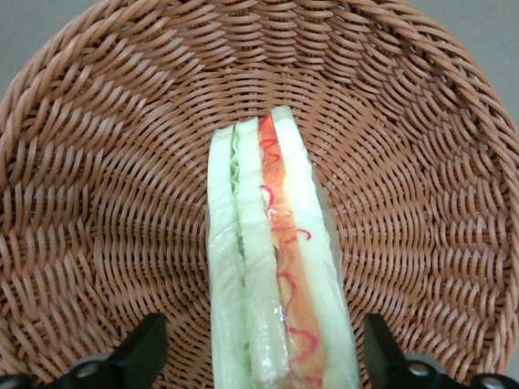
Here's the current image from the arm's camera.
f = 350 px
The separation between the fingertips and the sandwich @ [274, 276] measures 4.4 cm.
